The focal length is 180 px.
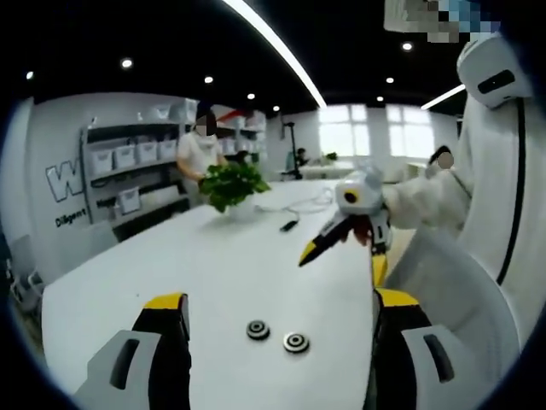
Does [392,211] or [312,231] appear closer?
[392,211]

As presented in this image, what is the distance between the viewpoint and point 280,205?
1.11m

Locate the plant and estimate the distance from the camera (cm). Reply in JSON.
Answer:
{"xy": [230, 183], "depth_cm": 81.8}

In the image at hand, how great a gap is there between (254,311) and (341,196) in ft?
0.96

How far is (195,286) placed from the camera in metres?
0.43

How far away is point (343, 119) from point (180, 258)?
209.03 inches

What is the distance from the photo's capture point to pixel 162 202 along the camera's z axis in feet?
6.93

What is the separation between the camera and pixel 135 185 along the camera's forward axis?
6.606ft

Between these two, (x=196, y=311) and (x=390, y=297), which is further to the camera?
(x=196, y=311)

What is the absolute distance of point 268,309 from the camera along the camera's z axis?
1.145 ft

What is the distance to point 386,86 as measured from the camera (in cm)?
314.1

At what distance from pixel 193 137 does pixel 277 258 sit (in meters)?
1.48

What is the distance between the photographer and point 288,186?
172.1 cm

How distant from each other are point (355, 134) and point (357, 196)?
16.883ft

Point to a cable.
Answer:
(290, 225)

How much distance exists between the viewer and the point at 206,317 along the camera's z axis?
0.33 metres

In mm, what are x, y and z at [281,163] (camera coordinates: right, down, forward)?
(100, -1370, 5261)

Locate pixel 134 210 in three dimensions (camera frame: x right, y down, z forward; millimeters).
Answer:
(-1802, 10, 1757)

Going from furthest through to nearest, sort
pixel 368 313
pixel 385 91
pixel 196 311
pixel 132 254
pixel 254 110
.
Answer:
pixel 254 110
pixel 385 91
pixel 132 254
pixel 196 311
pixel 368 313
